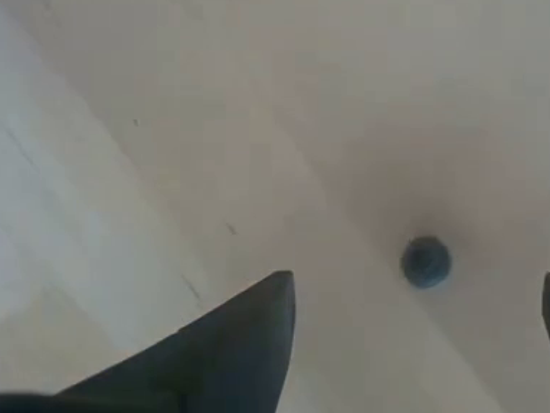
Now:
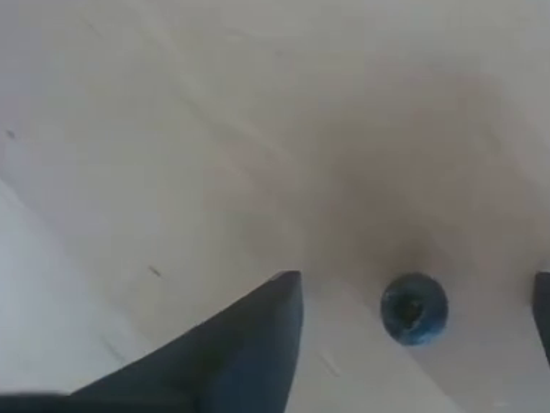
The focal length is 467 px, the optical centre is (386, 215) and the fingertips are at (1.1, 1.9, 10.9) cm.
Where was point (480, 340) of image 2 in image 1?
[474, 289]
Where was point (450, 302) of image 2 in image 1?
[454, 258]
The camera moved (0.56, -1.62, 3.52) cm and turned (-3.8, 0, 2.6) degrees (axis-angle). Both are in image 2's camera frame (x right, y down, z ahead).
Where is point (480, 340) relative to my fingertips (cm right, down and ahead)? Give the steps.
Match in image 1: (474, 289)
Lens distortion: small
Without the rotation = (474, 289) rotated by (3.8, 0, -2.6) degrees = (476, 254)
Disparity in y = 254 - 340 = -86 px
Pixels from centre = 254 - 215 = 39 px
Depth = (focal length × move down - pixels from centre × move ahead) / disparity = (467 × (-1.62) - 39 × 3.52) / (-86) = (-756.54 - 137.28) / (-86) = -893.82 / (-86) = 10.4 cm
Right of the camera = (x - centre x) × depth / focal length = (480 - 386) × 10.4 / 467 = 2.1 cm
Down from the camera = (y - centre y) × depth / focal length = (340 - 215) × 10.4 / 467 = 2.8 cm
From the fingertips = (right, down, depth) - fingertips = (2.1, 2.8, 10.4) - (1.1, 1.9, 10.9) = (1.0, 0.9, -0.5) cm
Between the fingers? yes
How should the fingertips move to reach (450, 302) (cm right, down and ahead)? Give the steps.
Match in image 1: (454, 258)
Lens distortion: small
Without the rotation = (454, 258) rotated by (3.8, 0, -2.6) degrees = (455, 224)
Disparity in y = 224 - 302 = -78 px
Pixels from centre = 224 - 215 = 9 px
Depth = (focal length × move down - pixels from centre × move ahead) / disparity = (467 × (-1.62) - 9 × 3.52) / (-78) = (-756.54 - 31.68) / (-78) = -788.22 / (-78) = 10.1 cm
Right of the camera = (x - centre x) × depth / focal length = (450 - 386) × 10.1 / 467 = 1.4 cm
Down from the camera = (y - centre y) × depth / focal length = (302 - 215) × 10.1 / 467 = 1.9 cm
From the fingertips = (right, down, depth) - fingertips = (1.4, 1.9, 10.1) - (1.1, 1.9, 10.9) = (0.3, 0.0, -0.8) cm
Between the fingers? yes
